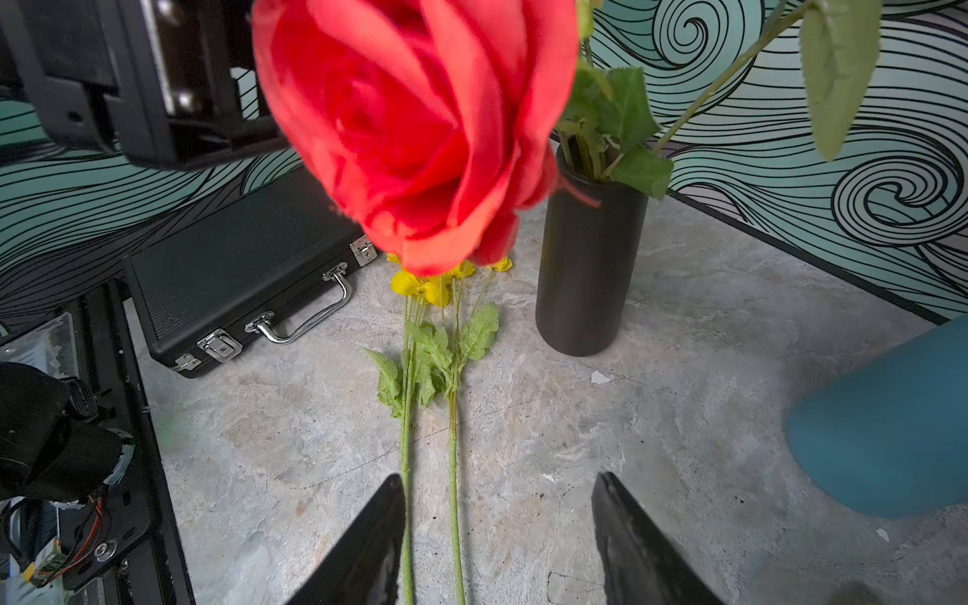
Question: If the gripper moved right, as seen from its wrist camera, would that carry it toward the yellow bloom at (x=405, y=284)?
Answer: No.

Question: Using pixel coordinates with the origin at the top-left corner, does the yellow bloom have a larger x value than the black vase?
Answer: No.

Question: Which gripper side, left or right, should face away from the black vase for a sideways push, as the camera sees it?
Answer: Left.

